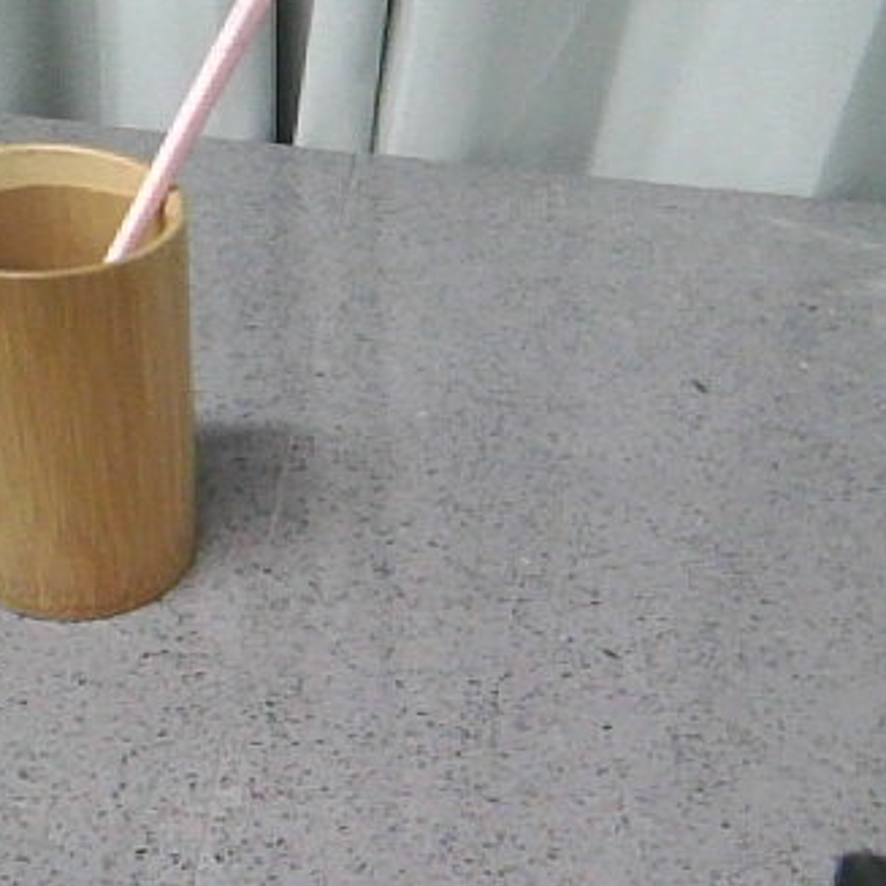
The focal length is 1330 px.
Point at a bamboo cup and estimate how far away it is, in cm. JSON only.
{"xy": [55, 353], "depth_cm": 36.6}
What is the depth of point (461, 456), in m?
0.52
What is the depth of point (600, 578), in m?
0.47
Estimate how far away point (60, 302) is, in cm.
35.7
